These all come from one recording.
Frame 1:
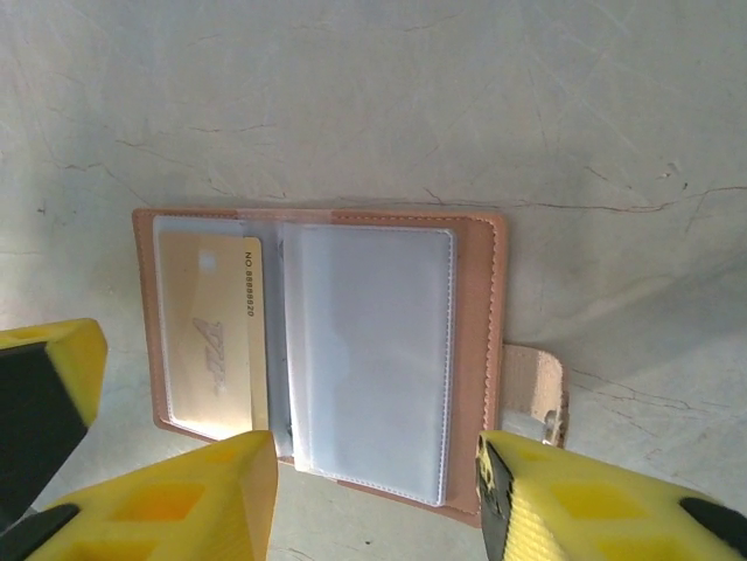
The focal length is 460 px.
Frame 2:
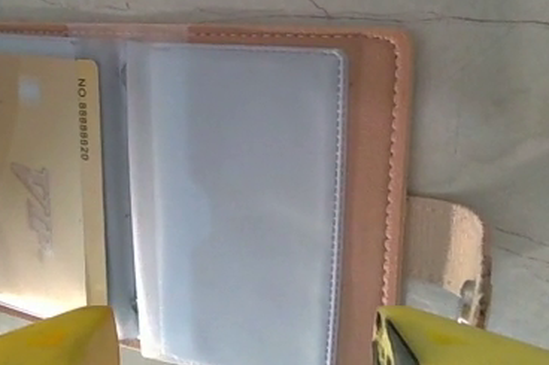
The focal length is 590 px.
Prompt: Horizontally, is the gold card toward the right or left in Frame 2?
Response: left

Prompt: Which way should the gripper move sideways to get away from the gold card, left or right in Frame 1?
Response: right

